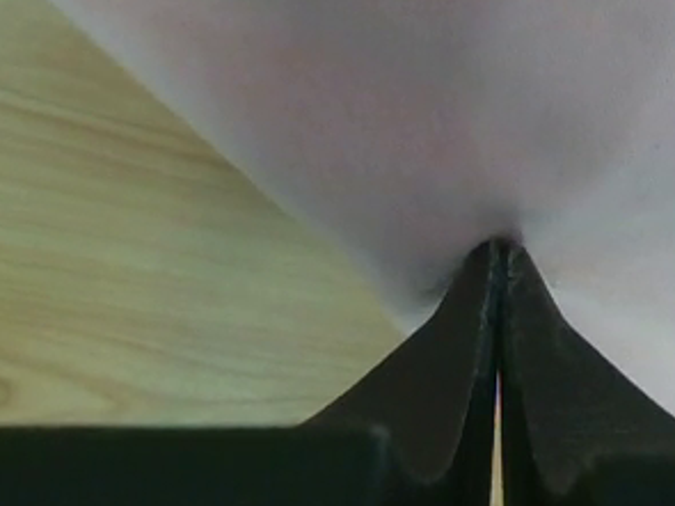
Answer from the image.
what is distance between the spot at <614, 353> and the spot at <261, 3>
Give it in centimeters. Estimated: 10.1 centimeters.
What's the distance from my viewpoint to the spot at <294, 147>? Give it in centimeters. That's 13.2 centimeters.
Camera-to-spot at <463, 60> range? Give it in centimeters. About 12.3 centimeters from the camera.
